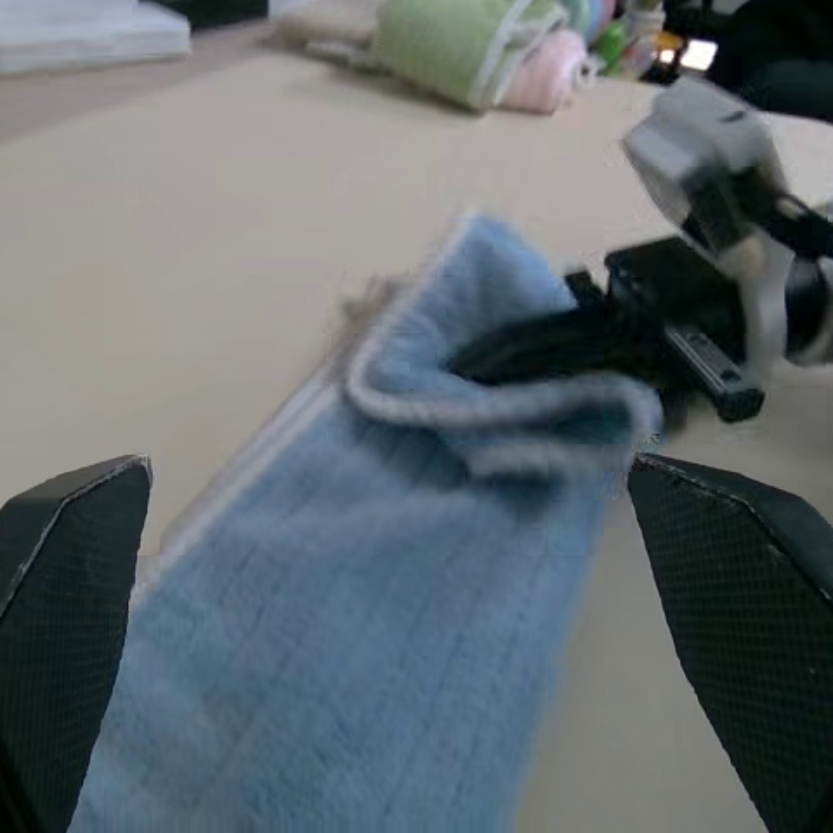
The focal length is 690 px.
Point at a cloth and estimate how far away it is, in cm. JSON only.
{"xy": [344, 642], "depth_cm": 17.3}
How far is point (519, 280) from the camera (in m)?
0.285
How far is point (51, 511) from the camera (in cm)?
7.4
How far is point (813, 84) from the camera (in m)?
0.901
